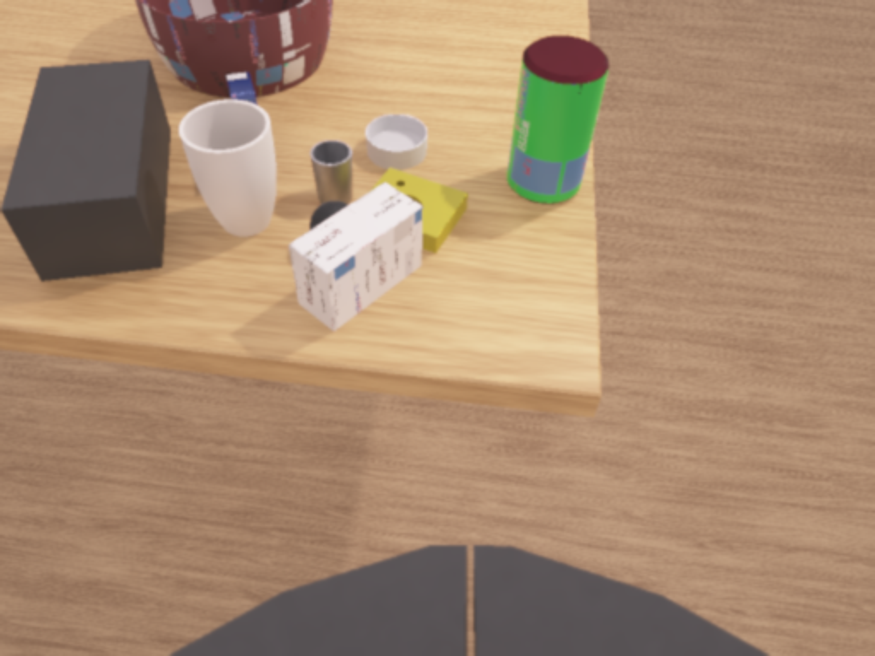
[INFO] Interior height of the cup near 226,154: 8.9 centimeters
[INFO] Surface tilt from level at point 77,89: 0 degrees
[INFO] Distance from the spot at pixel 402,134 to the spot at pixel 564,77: 19.0 centimeters
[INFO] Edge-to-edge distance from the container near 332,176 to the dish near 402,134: 3.8 centimeters
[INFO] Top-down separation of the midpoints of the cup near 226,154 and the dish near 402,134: 15.5 centimeters
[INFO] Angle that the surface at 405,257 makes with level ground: 90 degrees
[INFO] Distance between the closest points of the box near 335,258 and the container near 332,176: 5.5 centimeters
